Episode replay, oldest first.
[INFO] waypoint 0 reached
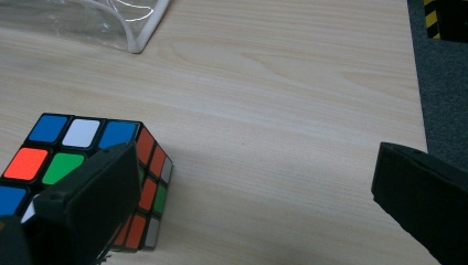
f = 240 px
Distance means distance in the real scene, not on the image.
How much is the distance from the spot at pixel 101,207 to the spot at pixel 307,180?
12.3 centimetres
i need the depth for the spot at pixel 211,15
24.5 centimetres
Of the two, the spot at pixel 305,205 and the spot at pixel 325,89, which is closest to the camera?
the spot at pixel 305,205
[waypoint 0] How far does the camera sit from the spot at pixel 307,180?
15.4 centimetres
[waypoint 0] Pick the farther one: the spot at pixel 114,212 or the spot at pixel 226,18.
the spot at pixel 226,18
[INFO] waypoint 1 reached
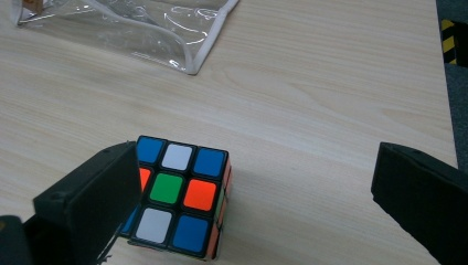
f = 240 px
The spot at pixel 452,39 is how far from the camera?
117.8 centimetres
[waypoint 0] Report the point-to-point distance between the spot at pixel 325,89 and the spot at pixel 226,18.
12.5 centimetres
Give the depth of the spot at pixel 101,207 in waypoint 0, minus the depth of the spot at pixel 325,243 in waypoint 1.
-9.8 centimetres
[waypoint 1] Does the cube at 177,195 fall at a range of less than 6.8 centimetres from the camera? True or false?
false
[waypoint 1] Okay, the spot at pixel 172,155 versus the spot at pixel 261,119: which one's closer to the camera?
the spot at pixel 172,155
